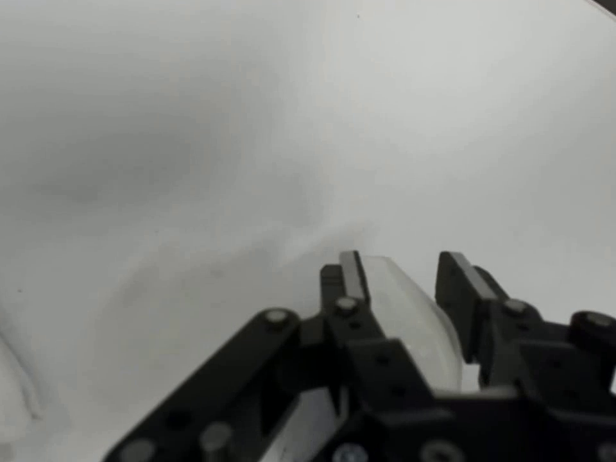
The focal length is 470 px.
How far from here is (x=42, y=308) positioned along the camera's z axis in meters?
0.20

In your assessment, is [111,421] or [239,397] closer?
[239,397]

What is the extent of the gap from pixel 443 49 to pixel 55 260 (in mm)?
189

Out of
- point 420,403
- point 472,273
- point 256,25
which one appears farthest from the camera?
point 256,25

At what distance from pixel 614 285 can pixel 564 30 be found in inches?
4.96

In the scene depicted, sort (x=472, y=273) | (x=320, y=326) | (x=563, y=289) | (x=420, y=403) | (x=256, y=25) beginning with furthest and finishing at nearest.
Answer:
(x=563, y=289) → (x=256, y=25) → (x=472, y=273) → (x=320, y=326) → (x=420, y=403)

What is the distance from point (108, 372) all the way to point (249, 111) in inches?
5.12

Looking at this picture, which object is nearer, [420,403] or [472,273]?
[420,403]

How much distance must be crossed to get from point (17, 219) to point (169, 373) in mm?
91

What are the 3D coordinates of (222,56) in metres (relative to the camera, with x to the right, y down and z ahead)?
(-0.035, -0.072, 0.195)

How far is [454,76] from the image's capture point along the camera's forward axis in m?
0.21

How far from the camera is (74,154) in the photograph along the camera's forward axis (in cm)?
19.4

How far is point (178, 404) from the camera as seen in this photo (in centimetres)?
9.1

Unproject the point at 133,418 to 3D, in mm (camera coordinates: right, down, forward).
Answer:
(-79, 85, 214)

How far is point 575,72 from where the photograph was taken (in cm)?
21.5

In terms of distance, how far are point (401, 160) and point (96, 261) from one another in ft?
0.46

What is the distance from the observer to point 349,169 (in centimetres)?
20.9

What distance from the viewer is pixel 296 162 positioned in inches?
8.11

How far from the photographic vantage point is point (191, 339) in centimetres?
21.2

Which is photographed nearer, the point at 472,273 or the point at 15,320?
the point at 472,273

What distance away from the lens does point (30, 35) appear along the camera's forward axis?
0.18 meters

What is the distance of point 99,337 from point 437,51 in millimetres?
194

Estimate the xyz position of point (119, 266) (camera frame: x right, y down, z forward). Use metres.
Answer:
(-0.081, 0.015, 0.203)
